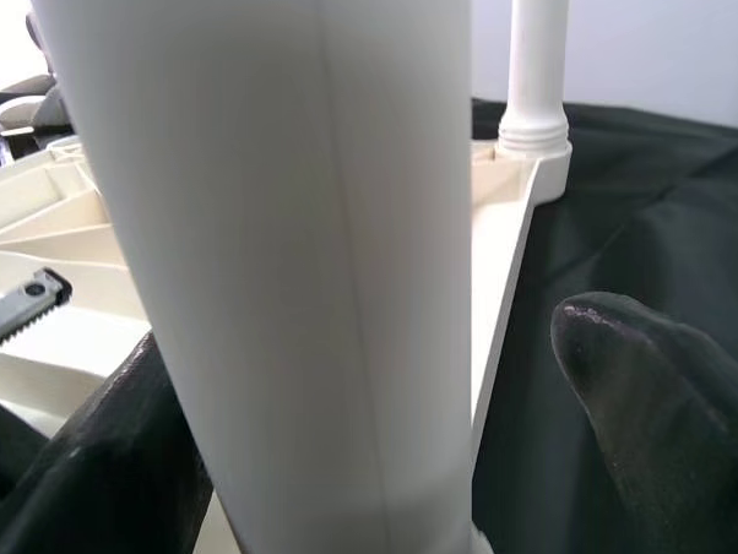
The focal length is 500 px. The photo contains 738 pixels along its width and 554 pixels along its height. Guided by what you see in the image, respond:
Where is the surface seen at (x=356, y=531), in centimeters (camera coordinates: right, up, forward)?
(-0.2, -3.1, 6.1)

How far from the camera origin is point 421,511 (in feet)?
0.209

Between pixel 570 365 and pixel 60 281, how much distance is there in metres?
0.172

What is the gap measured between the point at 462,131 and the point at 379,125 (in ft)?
0.039

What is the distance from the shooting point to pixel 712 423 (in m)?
0.061

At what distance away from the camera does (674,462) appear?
66 mm

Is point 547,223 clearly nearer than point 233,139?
No

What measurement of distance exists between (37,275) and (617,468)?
0.187m

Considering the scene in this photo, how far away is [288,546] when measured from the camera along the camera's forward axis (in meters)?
0.063

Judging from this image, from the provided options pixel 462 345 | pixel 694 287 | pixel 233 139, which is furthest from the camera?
pixel 694 287

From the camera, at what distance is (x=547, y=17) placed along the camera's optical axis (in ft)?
1.085

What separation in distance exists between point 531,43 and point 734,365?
0.325 meters

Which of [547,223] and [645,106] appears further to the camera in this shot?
[645,106]

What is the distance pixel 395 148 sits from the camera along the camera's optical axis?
45 millimetres

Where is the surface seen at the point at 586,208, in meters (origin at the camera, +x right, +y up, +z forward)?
(0.155, 0.049, 0.357)

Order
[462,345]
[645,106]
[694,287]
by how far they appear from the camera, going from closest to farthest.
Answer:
[462,345] < [694,287] < [645,106]

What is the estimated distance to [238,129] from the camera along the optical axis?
4.2 centimetres

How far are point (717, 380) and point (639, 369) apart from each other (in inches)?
0.40

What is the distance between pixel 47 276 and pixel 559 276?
0.249 m

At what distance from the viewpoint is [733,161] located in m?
0.403

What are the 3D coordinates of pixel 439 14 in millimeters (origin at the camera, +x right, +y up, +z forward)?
(6, 23, 44)

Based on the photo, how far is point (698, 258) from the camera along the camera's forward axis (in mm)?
290

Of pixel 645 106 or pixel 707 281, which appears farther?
pixel 645 106
